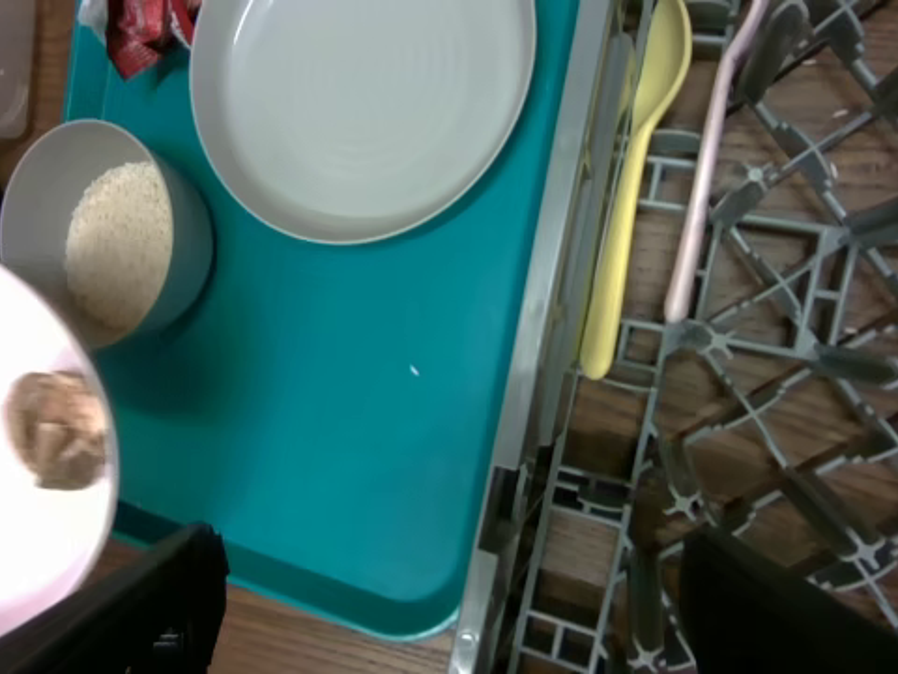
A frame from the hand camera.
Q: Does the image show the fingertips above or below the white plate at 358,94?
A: Below
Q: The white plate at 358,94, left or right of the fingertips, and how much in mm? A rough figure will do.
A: 50 millimetres to the left
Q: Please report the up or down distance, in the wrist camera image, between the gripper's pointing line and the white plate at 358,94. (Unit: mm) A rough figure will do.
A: 54 millimetres up
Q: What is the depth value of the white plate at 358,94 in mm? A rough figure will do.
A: Approx. 315 millimetres
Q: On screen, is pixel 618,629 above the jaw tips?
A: No
